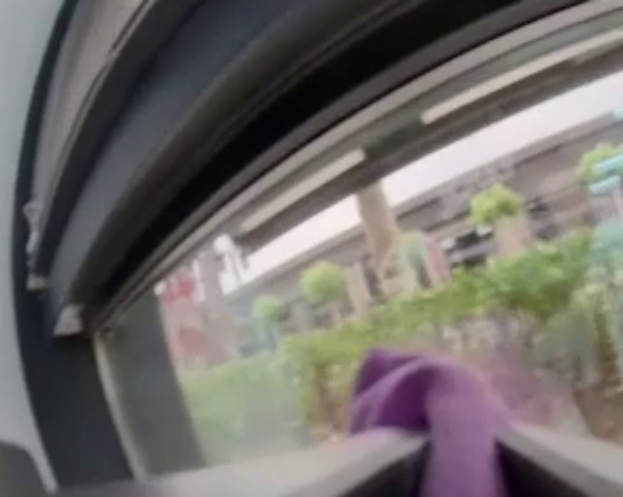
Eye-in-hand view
Input: i need the depth for point (242, 105)
Measure in m. Leave out the unit.
Output: 0.171
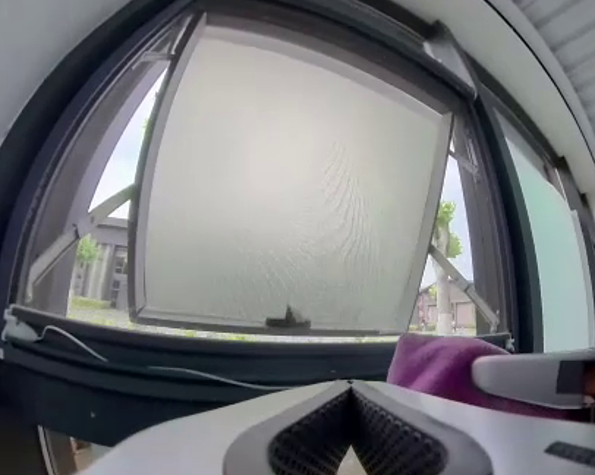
Input: i need the depth for point (271, 301)
Measure in m. Leave out the unit.
Output: 0.539
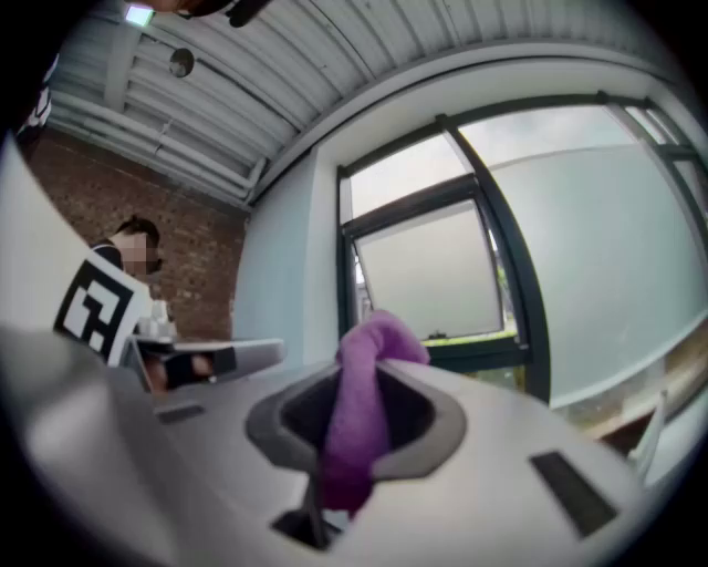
Input: i need the depth for the cloth seen at (360, 409)
Measure in m. Leave out the unit.
Output: 0.081
